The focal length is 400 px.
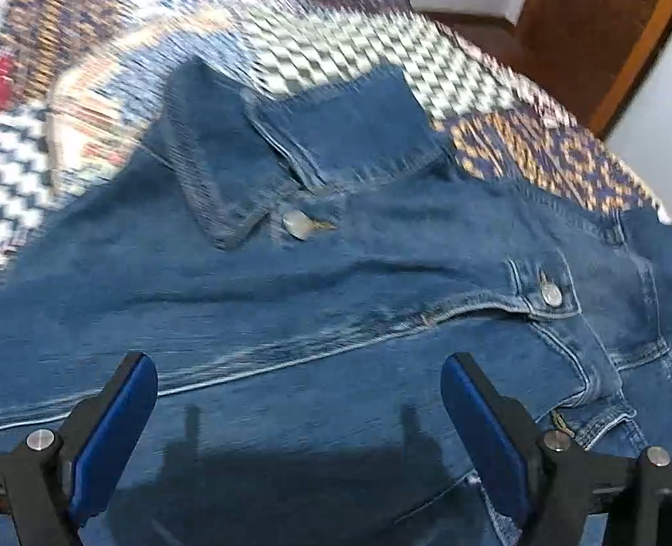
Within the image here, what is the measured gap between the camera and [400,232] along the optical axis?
240 millimetres

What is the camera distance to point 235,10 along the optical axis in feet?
1.08

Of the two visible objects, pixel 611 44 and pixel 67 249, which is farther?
pixel 611 44

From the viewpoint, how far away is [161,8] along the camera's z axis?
37.5cm

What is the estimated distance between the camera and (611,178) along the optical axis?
1.073 ft

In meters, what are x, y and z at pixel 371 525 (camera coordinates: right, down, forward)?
(0.018, 0.113, 0.152)

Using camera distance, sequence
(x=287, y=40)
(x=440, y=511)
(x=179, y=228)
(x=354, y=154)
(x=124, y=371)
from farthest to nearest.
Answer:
(x=287, y=40) > (x=354, y=154) > (x=179, y=228) > (x=440, y=511) > (x=124, y=371)

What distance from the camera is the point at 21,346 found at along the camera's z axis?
0.17 meters

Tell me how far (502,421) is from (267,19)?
0.40 m

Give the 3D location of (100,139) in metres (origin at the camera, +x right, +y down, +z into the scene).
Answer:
(-0.167, -0.094, 0.238)

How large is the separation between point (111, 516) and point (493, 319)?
0.23 metres

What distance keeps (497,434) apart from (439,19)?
6.941 ft

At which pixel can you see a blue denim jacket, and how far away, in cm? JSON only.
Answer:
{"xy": [311, 300], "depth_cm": 21.1}

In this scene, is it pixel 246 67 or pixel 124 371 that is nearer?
pixel 124 371

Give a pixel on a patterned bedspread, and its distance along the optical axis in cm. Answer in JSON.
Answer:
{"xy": [103, 47], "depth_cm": 29.0}

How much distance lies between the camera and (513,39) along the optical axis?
5.838 feet

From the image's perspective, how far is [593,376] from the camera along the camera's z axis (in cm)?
19.3

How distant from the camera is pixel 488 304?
0.723 ft

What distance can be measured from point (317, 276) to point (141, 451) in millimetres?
130
